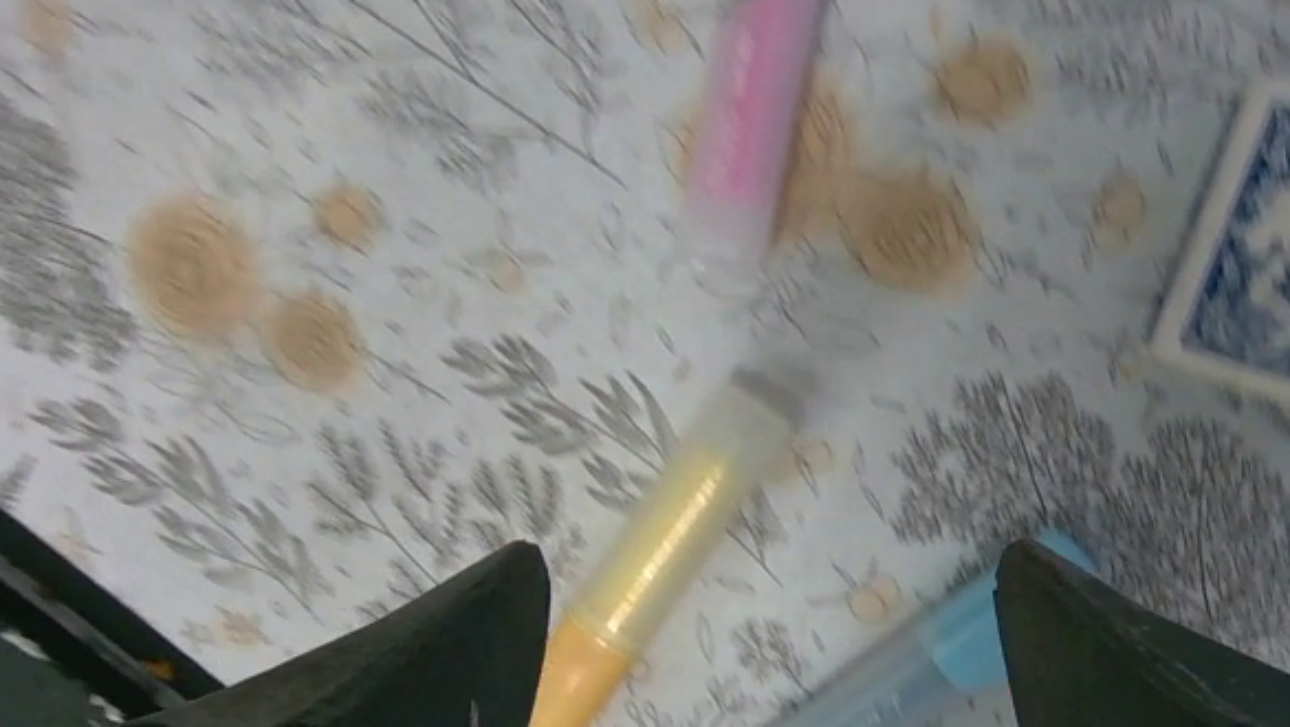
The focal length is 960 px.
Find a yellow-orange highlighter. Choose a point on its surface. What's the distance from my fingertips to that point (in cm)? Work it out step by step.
Where the fingertips would meet: at (769, 560), depth ~ 14.9 cm
Yellow-orange highlighter: at (736, 441), depth ~ 24.8 cm
Forward = object depth - fingertip depth = 24.8 - 14.9 = 9.9 cm
Right of the fingertips ~ -0.9 cm
Down from the fingertips ~ -1.9 cm
Straight-line distance = sqrt(forward**2 + right**2 + down**2) = sqrt(9.9**2 + (-0.9)**2 + (-1.9)**2) = 10.1 cm
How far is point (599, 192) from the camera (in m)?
0.250
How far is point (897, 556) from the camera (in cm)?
25.7
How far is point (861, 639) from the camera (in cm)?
26.4
